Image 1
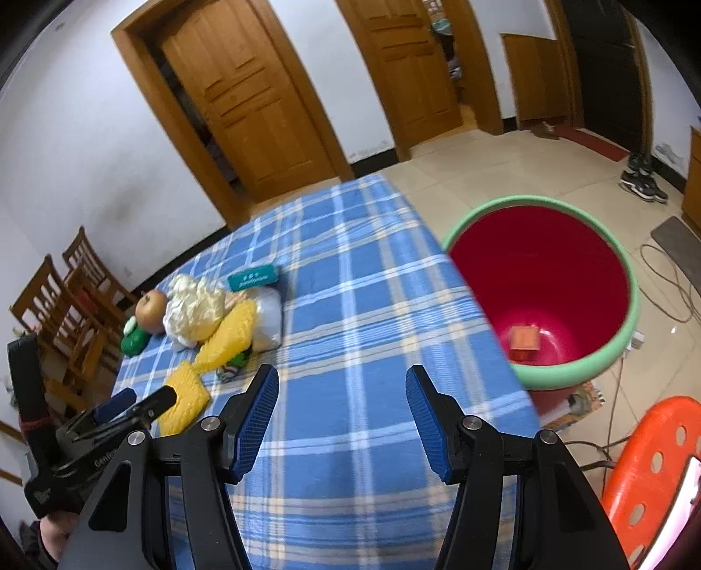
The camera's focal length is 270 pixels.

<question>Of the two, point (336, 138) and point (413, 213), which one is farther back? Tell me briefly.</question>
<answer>Farther: point (336, 138)</answer>
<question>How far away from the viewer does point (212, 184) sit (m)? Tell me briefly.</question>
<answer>Somewhere near 1.62 m.</answer>
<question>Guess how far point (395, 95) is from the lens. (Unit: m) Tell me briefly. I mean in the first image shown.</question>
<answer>Estimated at 1.58 m.</answer>
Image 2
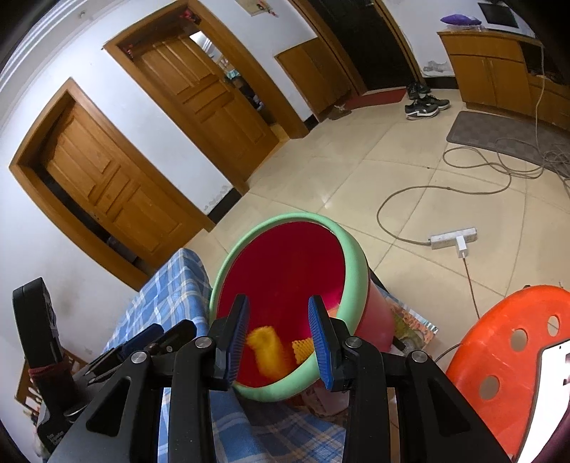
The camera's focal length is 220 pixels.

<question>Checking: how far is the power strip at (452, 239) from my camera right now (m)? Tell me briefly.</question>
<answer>Somewhere near 0.58 m.</answer>
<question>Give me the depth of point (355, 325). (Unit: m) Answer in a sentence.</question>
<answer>It's about 0.17 m away.</answer>
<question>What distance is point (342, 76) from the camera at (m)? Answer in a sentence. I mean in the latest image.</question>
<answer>The camera is 1.95 m from point (342, 76).</answer>
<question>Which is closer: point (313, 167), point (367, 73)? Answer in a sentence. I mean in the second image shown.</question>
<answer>Point (313, 167) is closer.</answer>
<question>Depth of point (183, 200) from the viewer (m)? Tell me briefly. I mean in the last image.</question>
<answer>1.72 m from the camera.</answer>
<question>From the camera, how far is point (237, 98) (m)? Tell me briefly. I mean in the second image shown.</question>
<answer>Approximately 1.98 m.</answer>
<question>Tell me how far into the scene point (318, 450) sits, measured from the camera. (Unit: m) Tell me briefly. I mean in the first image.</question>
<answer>Roughly 0.17 m.</answer>
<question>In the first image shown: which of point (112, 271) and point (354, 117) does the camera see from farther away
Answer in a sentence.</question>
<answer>I'd go with point (112, 271).</answer>
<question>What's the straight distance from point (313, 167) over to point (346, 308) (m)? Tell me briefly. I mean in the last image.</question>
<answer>About 1.51 m.</answer>
